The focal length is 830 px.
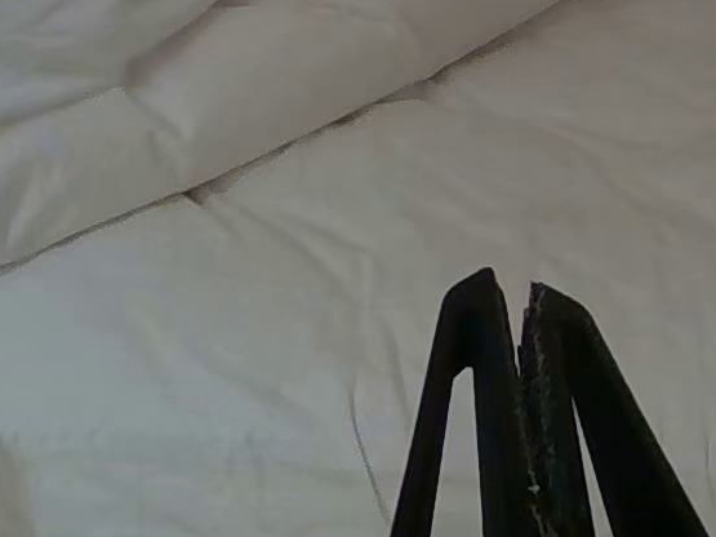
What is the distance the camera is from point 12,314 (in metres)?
0.467

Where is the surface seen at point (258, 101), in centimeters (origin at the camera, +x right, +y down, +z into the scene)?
(-6.0, -10.3, 54.2)

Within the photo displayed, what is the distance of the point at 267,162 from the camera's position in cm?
56.2

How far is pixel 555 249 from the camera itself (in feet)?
1.519

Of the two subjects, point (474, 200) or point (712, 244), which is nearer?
point (712, 244)

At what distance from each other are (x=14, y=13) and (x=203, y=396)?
9.37 inches

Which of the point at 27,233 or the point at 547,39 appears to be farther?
the point at 547,39

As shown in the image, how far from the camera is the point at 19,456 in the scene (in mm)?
438

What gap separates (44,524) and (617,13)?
581 mm

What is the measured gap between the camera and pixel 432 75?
63.8cm

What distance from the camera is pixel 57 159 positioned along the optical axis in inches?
19.03

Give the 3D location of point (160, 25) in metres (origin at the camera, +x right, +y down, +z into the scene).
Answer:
(-0.111, -0.137, 0.506)

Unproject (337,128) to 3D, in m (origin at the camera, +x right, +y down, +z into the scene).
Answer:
(-0.013, -0.094, 0.588)

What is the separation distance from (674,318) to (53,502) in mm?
333

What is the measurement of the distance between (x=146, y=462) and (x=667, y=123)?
15.72 inches

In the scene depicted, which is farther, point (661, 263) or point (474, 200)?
point (474, 200)

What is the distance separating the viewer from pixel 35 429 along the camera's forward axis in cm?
43.6

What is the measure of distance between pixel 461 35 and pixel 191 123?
0.222 metres

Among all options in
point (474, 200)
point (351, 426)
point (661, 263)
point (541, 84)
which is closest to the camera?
point (351, 426)

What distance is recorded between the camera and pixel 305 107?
563 mm

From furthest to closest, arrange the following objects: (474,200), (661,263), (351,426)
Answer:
(474,200)
(661,263)
(351,426)

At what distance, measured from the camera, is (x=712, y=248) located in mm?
451

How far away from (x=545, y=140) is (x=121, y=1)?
27.1cm
